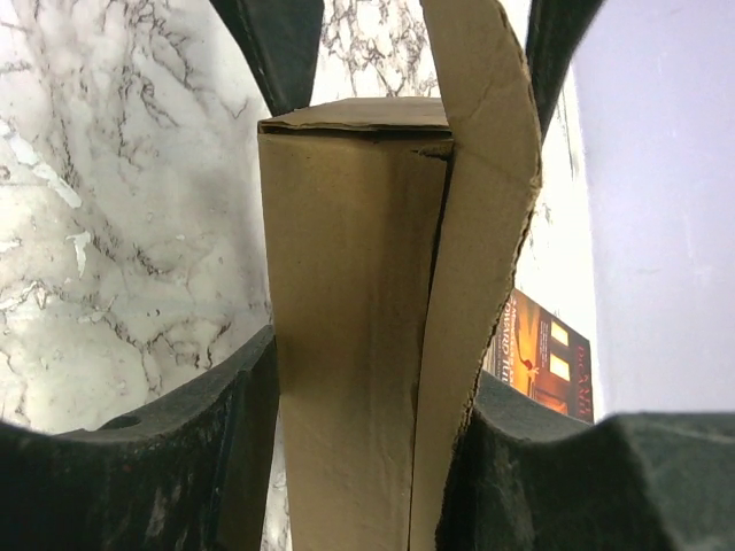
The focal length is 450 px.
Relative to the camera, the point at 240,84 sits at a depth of 26 centimetres.
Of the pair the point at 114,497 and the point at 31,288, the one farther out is the point at 31,288.
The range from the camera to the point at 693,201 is 51 centimetres.
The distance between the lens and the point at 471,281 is 8 centimetres.
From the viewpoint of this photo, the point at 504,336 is 39 centimetres away.
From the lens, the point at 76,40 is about 21 centimetres away.
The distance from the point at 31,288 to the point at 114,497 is 17 centimetres.
